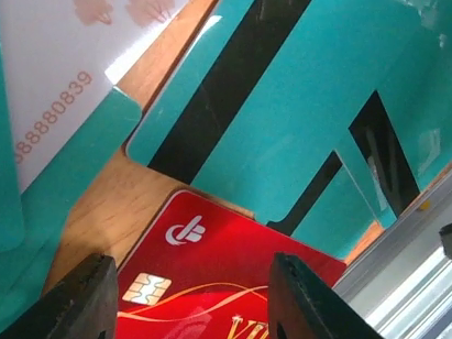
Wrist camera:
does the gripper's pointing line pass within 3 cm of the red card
Yes.
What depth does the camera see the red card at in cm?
The depth is 11.1 cm.
